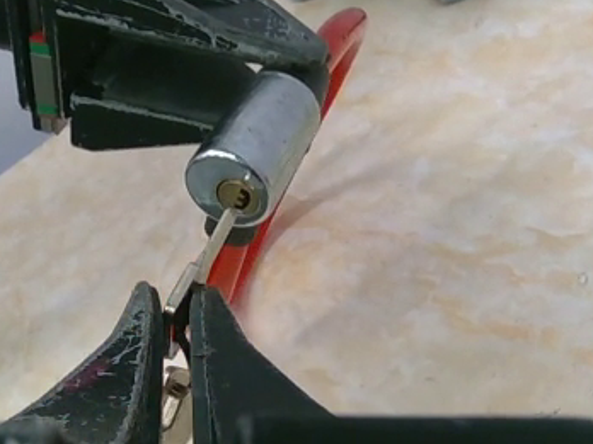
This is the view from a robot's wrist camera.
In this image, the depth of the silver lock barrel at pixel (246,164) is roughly 6.4 inches.
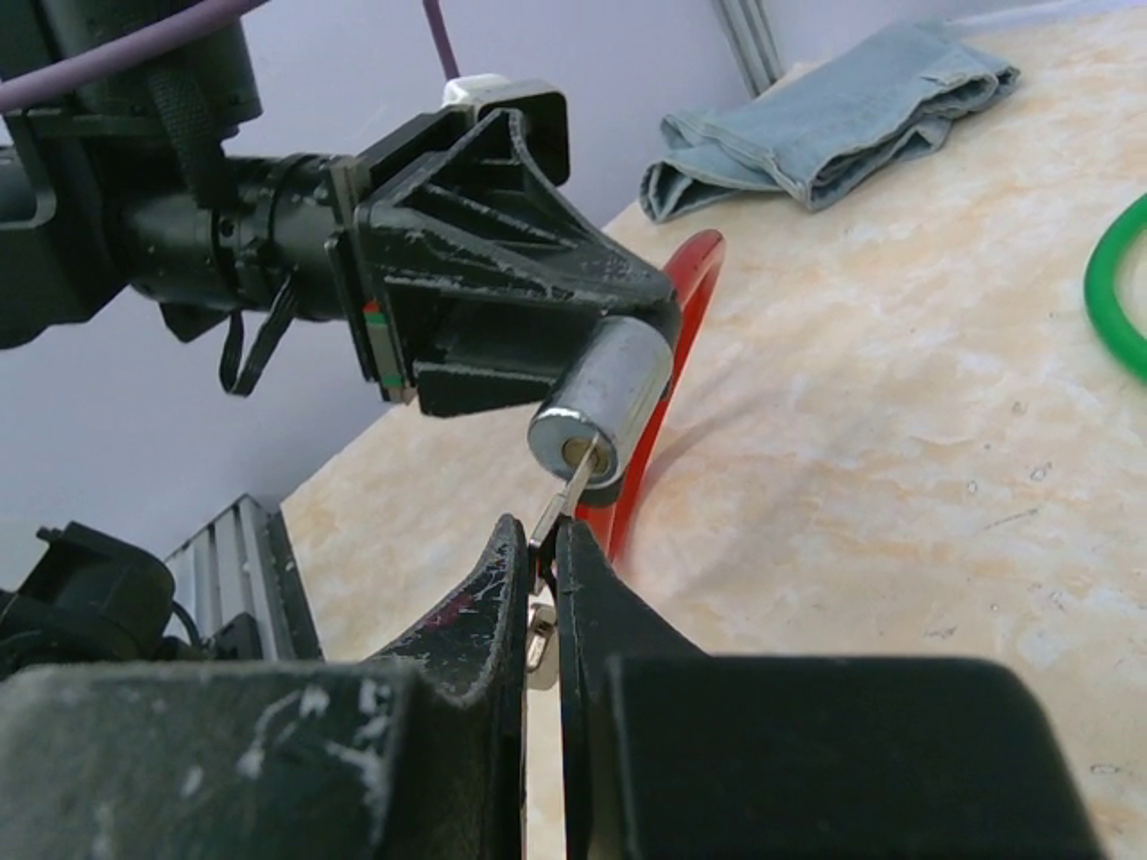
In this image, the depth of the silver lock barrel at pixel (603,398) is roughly 6.5 inches.
